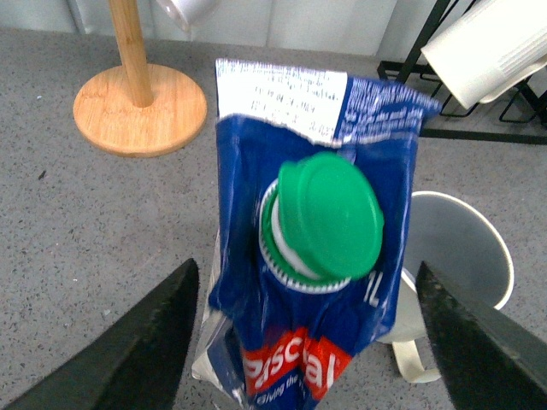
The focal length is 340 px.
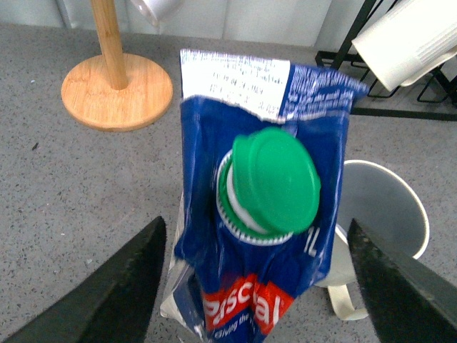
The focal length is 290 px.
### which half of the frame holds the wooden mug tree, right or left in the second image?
left

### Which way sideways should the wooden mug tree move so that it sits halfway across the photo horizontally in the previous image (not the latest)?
right

